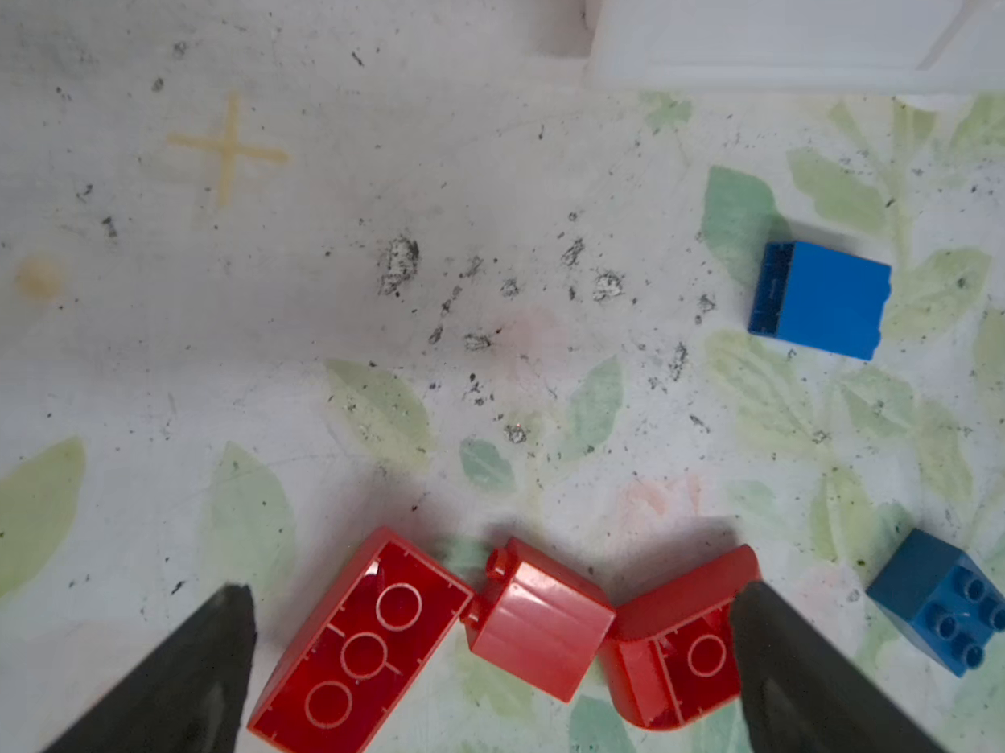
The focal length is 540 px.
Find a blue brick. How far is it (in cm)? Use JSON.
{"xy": [931, 586], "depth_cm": 19.0}
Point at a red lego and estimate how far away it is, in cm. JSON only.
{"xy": [384, 617], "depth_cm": 15.6}
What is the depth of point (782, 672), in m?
0.081
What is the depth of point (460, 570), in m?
0.178
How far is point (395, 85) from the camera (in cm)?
16.6
